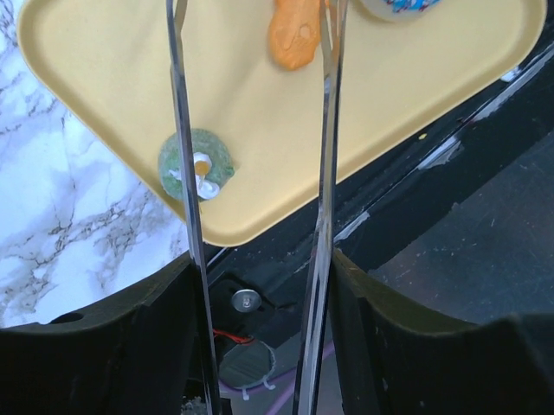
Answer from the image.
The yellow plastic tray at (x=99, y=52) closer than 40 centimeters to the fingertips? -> Yes.
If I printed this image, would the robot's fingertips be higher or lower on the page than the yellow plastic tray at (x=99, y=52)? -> Lower.
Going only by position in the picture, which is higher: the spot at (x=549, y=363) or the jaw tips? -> The jaw tips.
